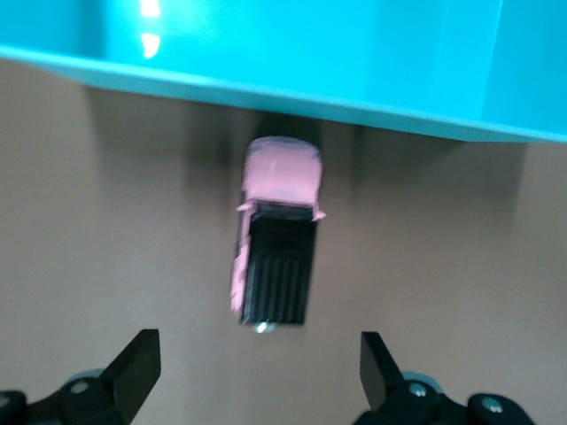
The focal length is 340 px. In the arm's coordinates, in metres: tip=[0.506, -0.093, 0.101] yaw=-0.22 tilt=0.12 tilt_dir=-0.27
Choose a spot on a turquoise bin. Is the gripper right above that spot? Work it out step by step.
Turquoise bin: pixel (463, 70)
Going straight down, the gripper lands at: (256, 290)
Gap right in the picture ≈ 0.180 m
Gap up in the picture ≈ 0.163 m
Picture right, in the arm's axes = (cos(yaw), sin(yaw)) = (cos(-0.22), sin(-0.22)) = (0.976, -0.218)
Picture up, in the arm's axes = (-sin(yaw), cos(yaw)) = (0.218, 0.976)
Move = gap right × picture right + gap up × picture up = 0.180 × (0.976, -0.218) + 0.163 × (0.218, 0.976) = (0.211, 0.120) m
Goal = tip + move = (0.506, -0.093) + (0.211, 0.120) = (0.717, 0.027) m
Length of the move = √(0.211² + 0.120²) = 0.243 m
Lined up (within 0.02 m)? 0.243 ≥ 0.02, so no
